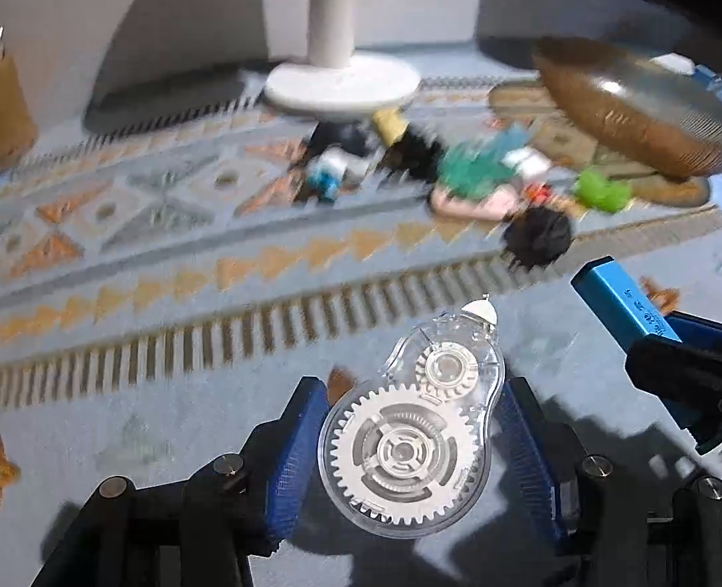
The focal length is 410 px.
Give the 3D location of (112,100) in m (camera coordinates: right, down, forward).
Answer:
(-0.309, -0.226, 0.388)

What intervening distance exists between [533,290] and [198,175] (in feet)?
0.812

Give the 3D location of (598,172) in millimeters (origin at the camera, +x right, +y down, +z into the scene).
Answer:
(203, -105, 299)

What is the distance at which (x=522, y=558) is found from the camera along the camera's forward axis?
12.4 cm

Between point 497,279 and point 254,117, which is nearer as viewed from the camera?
point 497,279

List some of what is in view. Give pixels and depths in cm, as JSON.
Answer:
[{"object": "patterned blue cloth", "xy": [149, 343], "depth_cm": 19.0}]

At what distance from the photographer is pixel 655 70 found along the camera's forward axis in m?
0.367

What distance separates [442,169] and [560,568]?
0.233 metres

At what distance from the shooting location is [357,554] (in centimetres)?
13.0

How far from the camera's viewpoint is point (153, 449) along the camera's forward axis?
0.508 ft

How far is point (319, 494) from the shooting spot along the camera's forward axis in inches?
5.75

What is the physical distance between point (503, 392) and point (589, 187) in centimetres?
22.2

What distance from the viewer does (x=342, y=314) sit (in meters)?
0.203

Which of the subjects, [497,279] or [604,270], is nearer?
[604,270]

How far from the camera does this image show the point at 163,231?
0.246 m

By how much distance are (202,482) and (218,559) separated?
0.85 inches

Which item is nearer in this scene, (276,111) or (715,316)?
(715,316)

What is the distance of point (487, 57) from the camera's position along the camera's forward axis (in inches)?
18.36
